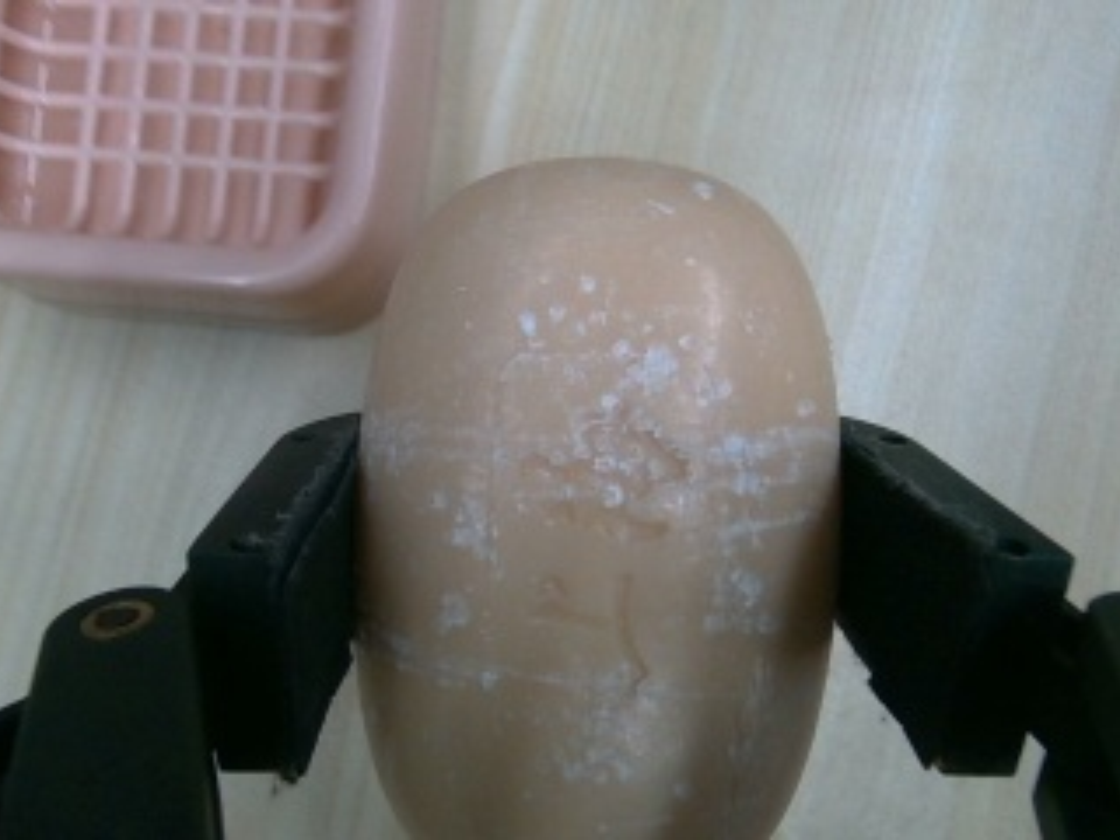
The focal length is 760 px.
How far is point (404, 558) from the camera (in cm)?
7.9
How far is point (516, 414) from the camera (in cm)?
7.4
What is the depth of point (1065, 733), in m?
0.07
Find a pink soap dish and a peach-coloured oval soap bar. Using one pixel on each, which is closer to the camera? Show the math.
Pink soap dish: pixel (159, 152), depth ≈ 13.5 cm
Peach-coloured oval soap bar: pixel (596, 582), depth ≈ 7.3 cm
Depths: 7.3 < 13.5
Closer to the camera: peach-coloured oval soap bar
